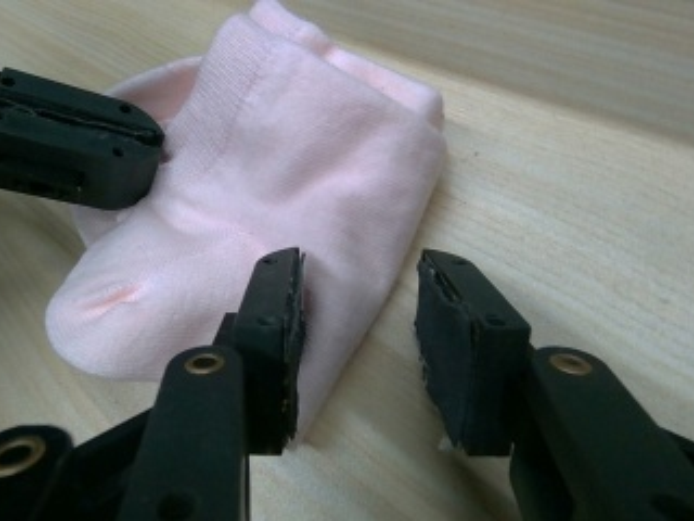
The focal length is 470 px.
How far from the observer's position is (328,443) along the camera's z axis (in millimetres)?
110

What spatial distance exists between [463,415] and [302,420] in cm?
4.7

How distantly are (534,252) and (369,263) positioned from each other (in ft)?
0.13

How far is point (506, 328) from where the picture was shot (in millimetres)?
69

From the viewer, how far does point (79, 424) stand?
0.416 ft

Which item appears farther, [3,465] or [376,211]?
[376,211]

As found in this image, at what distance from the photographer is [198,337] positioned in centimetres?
9.3

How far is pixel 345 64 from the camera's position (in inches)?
4.66

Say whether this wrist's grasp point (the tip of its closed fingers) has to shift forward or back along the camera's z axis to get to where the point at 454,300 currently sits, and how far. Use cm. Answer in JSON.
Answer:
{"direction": "back", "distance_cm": 3.3}

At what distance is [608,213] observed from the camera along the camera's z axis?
0.11 m

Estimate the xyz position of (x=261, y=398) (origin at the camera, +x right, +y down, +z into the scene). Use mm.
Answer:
(-13, 21, 70)

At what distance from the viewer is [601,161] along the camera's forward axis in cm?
11.9

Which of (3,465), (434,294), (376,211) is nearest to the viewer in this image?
(3,465)

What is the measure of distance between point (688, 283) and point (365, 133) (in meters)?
0.08

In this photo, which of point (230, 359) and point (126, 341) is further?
point (126, 341)

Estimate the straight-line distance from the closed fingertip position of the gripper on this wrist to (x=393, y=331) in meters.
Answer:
0.01

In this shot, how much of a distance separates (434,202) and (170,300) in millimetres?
71

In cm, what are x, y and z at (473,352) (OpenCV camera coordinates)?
(1.9, 1.4, 7.0)

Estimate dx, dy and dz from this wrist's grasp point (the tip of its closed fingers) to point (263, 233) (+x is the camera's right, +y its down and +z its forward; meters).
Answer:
(-0.023, -0.013, 0.002)

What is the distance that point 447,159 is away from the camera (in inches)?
5.10

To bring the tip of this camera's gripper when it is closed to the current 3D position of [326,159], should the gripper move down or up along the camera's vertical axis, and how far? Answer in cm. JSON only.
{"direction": "up", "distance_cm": 3.0}

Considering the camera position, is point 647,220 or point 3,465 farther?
point 647,220

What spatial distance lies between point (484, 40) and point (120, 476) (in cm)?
14.3

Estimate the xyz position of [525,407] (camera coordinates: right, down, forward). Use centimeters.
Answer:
(2.6, 2.1, 7.0)

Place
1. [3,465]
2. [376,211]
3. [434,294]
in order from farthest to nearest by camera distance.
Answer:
[376,211] → [434,294] → [3,465]

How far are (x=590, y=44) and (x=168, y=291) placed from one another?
0.422 feet

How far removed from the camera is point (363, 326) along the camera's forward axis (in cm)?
11.4
